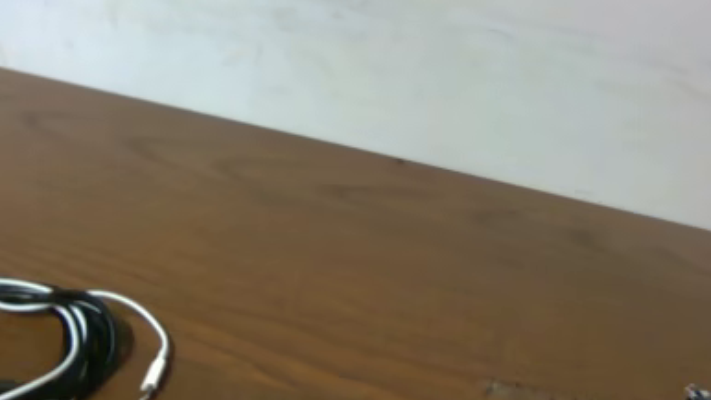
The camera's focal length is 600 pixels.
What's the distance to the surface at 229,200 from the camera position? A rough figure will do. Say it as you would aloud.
fifty centimetres
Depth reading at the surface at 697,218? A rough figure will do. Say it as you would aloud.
fifty-seven centimetres
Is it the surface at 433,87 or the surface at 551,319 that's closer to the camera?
the surface at 551,319
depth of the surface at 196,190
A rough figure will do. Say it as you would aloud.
fifty centimetres
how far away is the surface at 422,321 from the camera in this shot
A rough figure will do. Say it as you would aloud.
thirty-nine centimetres
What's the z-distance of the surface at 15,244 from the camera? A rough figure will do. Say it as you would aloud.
forty centimetres
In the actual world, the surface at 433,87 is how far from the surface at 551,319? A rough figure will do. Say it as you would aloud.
twenty-six centimetres
